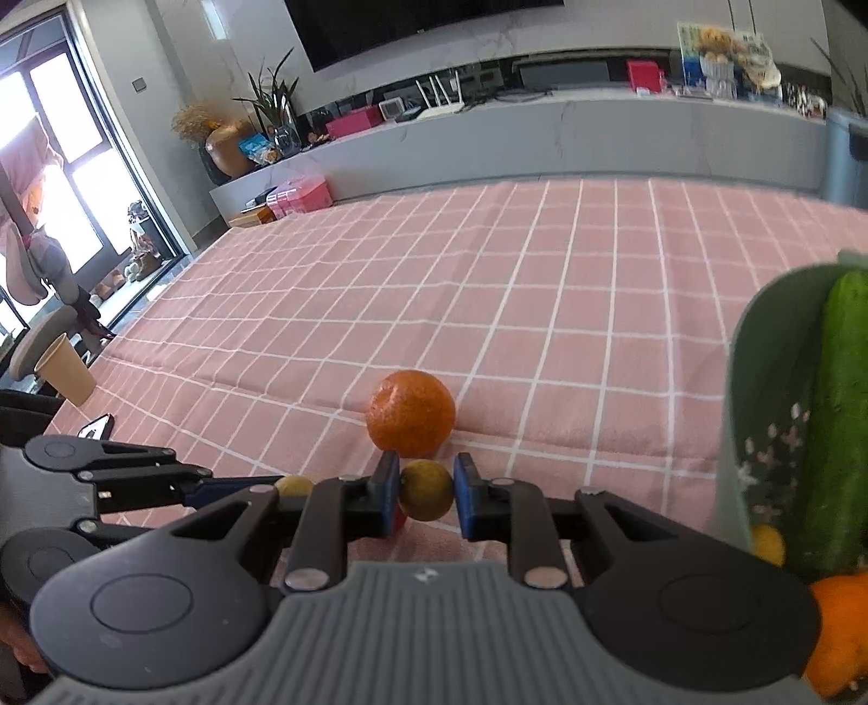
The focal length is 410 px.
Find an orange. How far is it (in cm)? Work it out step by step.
Pixel: (411, 410)
Edge pixels: (370, 399), (452, 428)
Apparent size = sqrt((452 - 370)^2 + (428 - 399)^2) = 87 px
Physical size: about 4.4 cm
Depth = focal length * physical size / apparent size = 410 * 4.4 / 87 = 20.7 cm
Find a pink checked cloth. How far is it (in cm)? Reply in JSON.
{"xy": [574, 312], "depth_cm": 25.9}
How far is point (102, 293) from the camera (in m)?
2.597
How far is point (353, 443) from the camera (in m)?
0.235
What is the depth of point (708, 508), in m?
0.141
